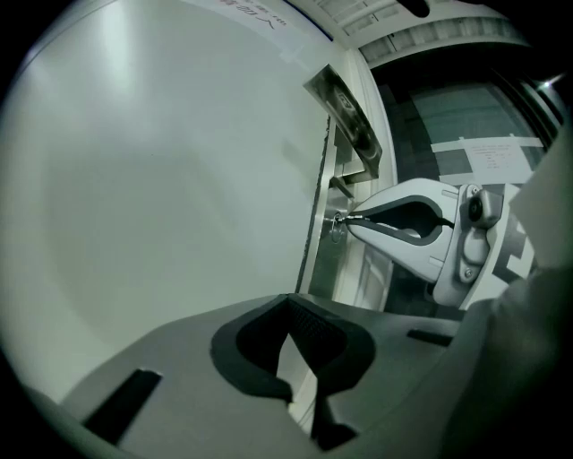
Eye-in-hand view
### Point 355,125 — depth?
The camera is 96mm from point 355,125.

### Need depth of the small key at 339,220 from the camera.
That's 164mm.

### How far is point 202,305 from me, looking through this camera?
I'd estimate 80mm.

### How far off is the small key at 339,220 from point 246,267?
Somewhere around 123mm.

### Say whether point 222,254 sits closer to the lens than point 281,254 does.
yes

### Guess how far point 285,108 is from the lens.
About 123mm from the camera.

### Taking depth into account, what's the distance between point 355,125 and point 281,254?
They're about 136mm apart.

### What's the distance from my viewpoint to point 246,267?
Somewhere near 103mm.

